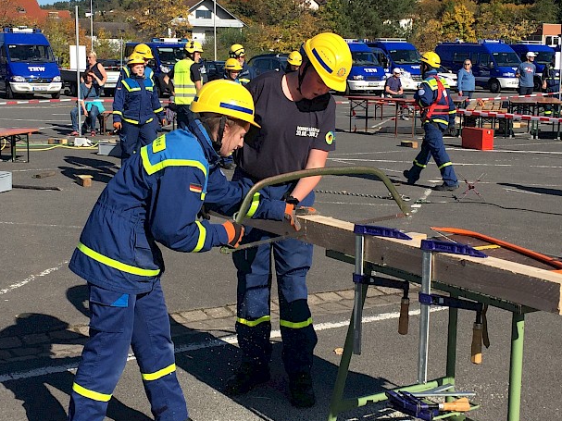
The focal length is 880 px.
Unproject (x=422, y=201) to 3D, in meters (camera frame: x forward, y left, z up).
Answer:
(12.63, -2.03, 0.14)

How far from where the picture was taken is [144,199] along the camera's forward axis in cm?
417

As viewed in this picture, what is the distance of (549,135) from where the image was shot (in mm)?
23567

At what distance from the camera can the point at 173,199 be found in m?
4.02

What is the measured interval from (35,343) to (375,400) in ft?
9.08

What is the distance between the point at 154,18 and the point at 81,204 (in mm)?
60519

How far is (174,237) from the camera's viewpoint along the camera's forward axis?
4.04m

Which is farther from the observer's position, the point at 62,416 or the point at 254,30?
the point at 254,30

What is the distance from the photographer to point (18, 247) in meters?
9.18

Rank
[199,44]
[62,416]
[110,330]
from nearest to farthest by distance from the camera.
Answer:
[110,330] → [62,416] → [199,44]

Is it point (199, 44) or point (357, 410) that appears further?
point (199, 44)

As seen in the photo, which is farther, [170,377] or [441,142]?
[441,142]

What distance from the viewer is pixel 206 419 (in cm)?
507

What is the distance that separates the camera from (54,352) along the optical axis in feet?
20.0

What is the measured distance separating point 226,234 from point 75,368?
2218mm

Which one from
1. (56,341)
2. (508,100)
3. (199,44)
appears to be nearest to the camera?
(56,341)

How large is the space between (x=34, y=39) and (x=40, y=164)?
20.5m

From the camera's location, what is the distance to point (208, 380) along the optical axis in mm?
5667

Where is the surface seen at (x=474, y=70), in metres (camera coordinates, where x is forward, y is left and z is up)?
(42.34, -9.33, 6.76)

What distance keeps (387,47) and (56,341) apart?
37.4 meters

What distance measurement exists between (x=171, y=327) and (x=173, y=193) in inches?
118

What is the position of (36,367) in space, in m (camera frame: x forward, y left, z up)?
(5.81, 1.63, -1.04)

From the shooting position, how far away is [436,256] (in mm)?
3991
